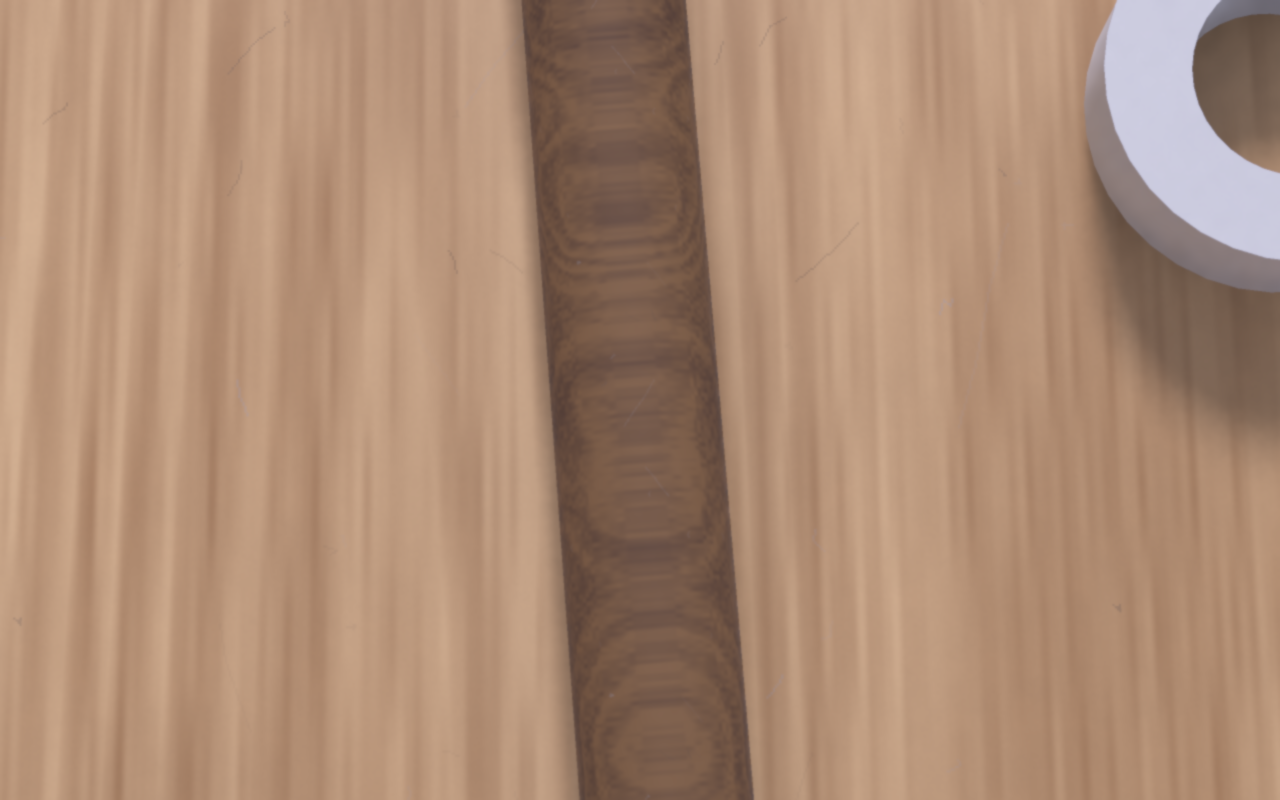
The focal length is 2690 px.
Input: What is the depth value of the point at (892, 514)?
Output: about 0.407 m
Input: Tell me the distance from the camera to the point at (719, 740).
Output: about 0.378 m
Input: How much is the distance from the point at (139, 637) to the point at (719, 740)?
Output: about 0.091 m
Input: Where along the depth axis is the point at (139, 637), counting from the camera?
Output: about 0.404 m
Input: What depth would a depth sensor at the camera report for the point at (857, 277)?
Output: about 0.414 m
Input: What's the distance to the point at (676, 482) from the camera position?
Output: about 0.383 m
